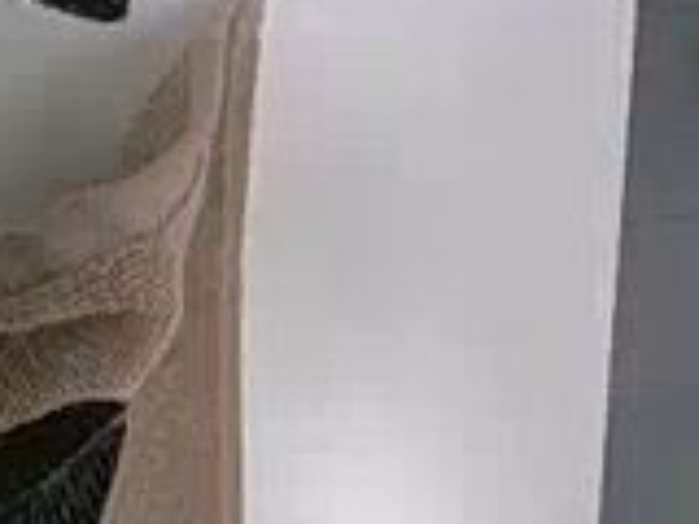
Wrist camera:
<question>Of the bunched towel at (x=58, y=290) and point (x=670, y=456), which lies nearer to the camera?</question>
<answer>bunched towel at (x=58, y=290)</answer>
<question>Along the viewing direction, how far away is point (x=661, y=6)? (Unit: metres)</question>
<answer>1.680</answer>
<question>Of point (x=504, y=395) and point (x=32, y=360), which sits deeper in the scene?</question>
<answer>point (x=504, y=395)</answer>
<question>does the camera sit more than 0.51 meters from point (x=19, y=6)</question>
<answer>no</answer>
<question>Report the depth value at point (x=439, y=451). (Unit: metres)</question>
<answer>0.412</answer>
<question>Find the distance between point (x=37, y=198) and the camera. (Unit: metres)</question>
<answer>0.294</answer>
